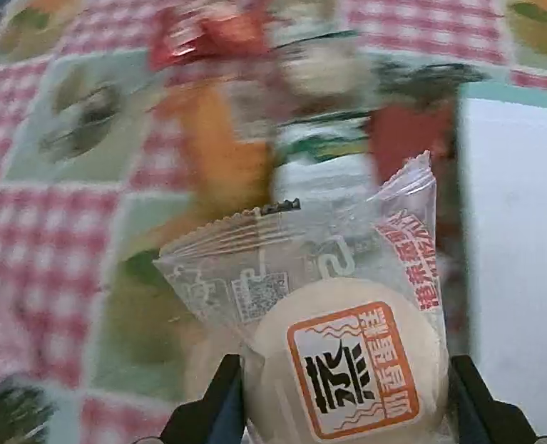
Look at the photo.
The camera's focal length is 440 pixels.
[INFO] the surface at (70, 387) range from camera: 218 mm.
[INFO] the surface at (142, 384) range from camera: 213 mm.
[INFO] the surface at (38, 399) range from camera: 217 mm.
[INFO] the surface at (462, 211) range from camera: 201 mm.
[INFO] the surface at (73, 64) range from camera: 322 mm.
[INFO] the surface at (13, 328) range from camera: 215 mm.
